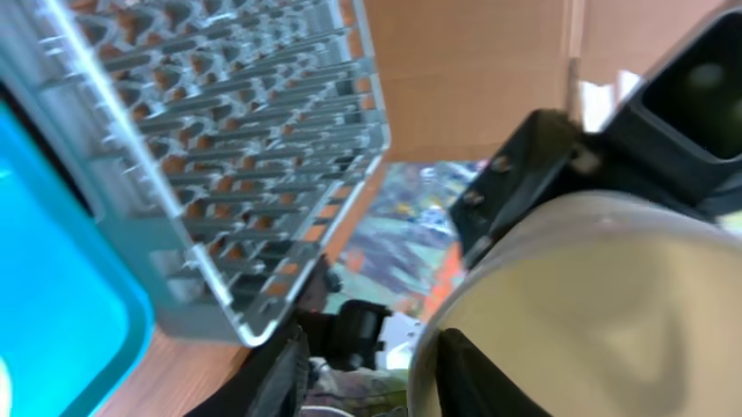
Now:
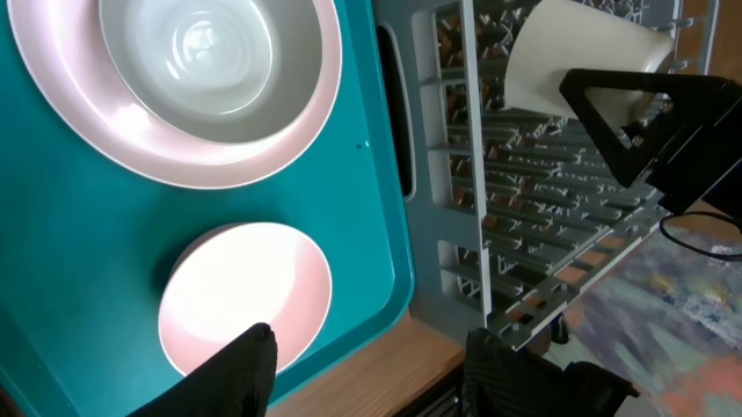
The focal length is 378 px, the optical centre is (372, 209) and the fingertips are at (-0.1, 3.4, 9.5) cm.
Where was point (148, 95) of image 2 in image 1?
out of view
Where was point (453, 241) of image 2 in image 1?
[166, 248]
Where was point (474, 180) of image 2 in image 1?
[152, 179]
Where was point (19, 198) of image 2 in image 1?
out of view
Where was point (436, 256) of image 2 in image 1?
[155, 269]
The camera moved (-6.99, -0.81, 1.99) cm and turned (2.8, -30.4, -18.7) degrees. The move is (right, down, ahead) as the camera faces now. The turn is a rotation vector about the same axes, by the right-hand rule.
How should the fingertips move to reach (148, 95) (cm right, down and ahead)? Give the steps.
Same point in image 1: out of view, so can't triangulate
Estimated depth ≈ 22.4 cm
Right of the camera ≈ -13.4 cm
Down from the camera ≈ -6.9 cm
From the fingertips = (right, down, depth) − fingertips = (-13.4, -6.9, 22.4) − (-0.1, 3.4, 9.5) = (-13.3, -10.3, 12.9) cm
Is that point where the fingertips would close? no
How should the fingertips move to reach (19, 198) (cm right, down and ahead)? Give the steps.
Same point in image 1: out of view, so can't triangulate
Estimated depth ≈ 21.2 cm
Right of the camera ≈ -20.1 cm
Down from the camera ≈ -0.6 cm
From the fingertips = (right, down, depth) − fingertips = (-20.1, -0.6, 21.2) − (-0.1, 3.4, 9.5) = (-20.0, -4.0, 11.7) cm
Is that point where the fingertips would close? no
